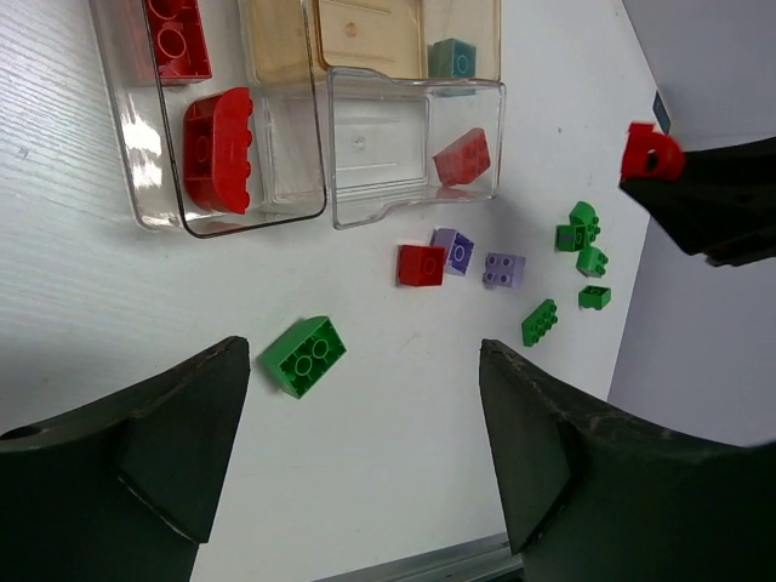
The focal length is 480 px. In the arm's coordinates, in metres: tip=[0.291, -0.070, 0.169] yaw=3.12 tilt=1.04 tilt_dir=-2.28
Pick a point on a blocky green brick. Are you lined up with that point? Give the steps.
Blocky green brick: at (306, 352)
Going straight down, the gripper lands at: (158, 296)
Offset right in the image ~ 0.084 m
Offset up in the image ~ -0.044 m
Image right, in the arm's axes = (cos(yaw), sin(yaw)) = (cos(3.12), sin(3.12)) = (-1.000, 0.022)
Image up, in the arm's axes = (-sin(yaw), cos(yaw)) = (-0.022, -1.000)
Move = offset right * image right + offset up * image up = 0.084 * (-1.000, 0.022) + (-0.044) * (-0.022, -1.000) = (-0.083, 0.046) m
New position = tip + move = (0.291, -0.070) + (-0.083, 0.046) = (0.208, -0.024) m
Length of the move = sqrt((-0.083)**2 + 0.046**2) = 0.095 m
Lined up (within 0.02 m)? 0.095 >= 0.02, so no
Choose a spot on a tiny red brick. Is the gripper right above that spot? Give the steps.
Tiny red brick: at (421, 263)
Going straight down, the gripper lands at: (158, 296)
Offset right in the image ~ 0.195 m
Offset up in the image ~ 0.006 m
Image right, in the arm's axes = (cos(yaw), sin(yaw)) = (cos(3.12), sin(3.12)) = (-1.000, 0.022)
Image up, in the arm's axes = (-sin(yaw), cos(yaw)) = (-0.022, -1.000)
Move = offset right * image right + offset up * image up = 0.195 * (-1.000, 0.022) + 0.006 * (-0.022, -1.000) = (-0.195, -0.002) m
New position = tip + move = (0.291, -0.070) + (-0.195, -0.002) = (0.096, -0.072) m
Length of the move = sqrt((-0.195)**2 + (-0.002)**2) = 0.195 m
Lined up (within 0.02 m)? 0.195 >= 0.02, so no
